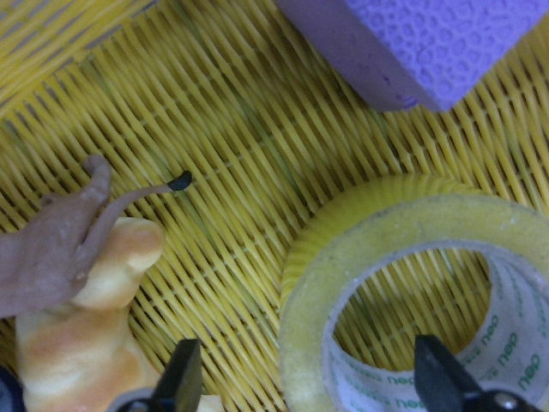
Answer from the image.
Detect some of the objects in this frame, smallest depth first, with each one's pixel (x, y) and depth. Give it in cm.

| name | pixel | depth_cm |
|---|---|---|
| purple foam block | [395, 54] | 10.0 |
| clear tape roll | [368, 227] | 12.0 |
| brown rubber animal toy | [45, 263] | 12.7 |
| bread shaped toy | [78, 354] | 14.9 |
| yellow wicker basket | [229, 93] | 16.2 |

